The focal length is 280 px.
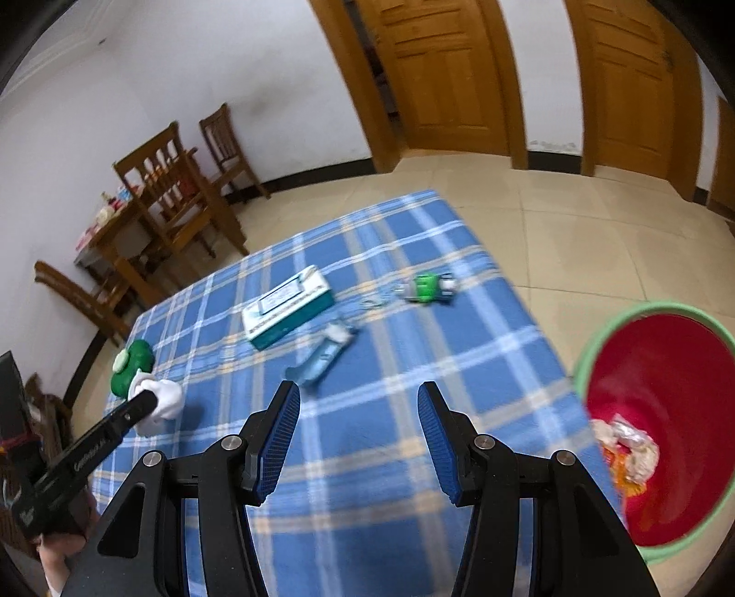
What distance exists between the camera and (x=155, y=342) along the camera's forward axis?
1.124 ft

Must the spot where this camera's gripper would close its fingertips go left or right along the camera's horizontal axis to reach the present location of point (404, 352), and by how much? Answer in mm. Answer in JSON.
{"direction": "right", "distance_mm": 31}

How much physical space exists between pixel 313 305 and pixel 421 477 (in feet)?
0.555

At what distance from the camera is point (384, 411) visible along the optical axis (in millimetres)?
182

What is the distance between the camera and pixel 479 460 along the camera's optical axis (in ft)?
0.217

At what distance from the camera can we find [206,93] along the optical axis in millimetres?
1461

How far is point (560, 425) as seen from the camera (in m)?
0.132

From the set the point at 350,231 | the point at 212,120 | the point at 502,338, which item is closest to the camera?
the point at 502,338

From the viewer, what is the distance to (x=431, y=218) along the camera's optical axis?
0.303m

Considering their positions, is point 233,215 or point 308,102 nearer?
point 308,102

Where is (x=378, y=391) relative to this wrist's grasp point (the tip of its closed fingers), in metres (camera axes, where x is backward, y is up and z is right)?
(-0.064, -0.017, 0.011)

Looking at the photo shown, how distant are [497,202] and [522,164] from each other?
1.508 ft

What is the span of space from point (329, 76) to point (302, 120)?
39.2 centimetres

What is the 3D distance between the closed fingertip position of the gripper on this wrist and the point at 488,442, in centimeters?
6.9

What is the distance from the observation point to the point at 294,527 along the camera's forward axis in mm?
145

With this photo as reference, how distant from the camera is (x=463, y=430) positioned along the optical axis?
7.9 cm

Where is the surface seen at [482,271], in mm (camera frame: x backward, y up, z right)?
(-230, 37, 105)

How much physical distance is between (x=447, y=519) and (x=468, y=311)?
0.491 feet

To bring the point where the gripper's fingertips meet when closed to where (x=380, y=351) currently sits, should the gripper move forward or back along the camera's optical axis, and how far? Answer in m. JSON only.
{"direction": "forward", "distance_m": 0.085}

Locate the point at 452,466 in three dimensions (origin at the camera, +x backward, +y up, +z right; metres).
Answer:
(-0.066, -0.041, 0.024)

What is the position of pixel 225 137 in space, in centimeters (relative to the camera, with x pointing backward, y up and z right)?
(-173.2, 139.3, -106.5)

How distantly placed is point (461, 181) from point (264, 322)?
1519 mm

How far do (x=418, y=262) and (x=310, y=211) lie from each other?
1.609 metres

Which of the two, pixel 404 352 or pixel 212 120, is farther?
pixel 212 120

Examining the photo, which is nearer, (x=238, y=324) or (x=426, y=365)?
(x=426, y=365)

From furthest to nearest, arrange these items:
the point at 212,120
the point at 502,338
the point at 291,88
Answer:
the point at 212,120, the point at 291,88, the point at 502,338

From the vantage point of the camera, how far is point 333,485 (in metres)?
0.159
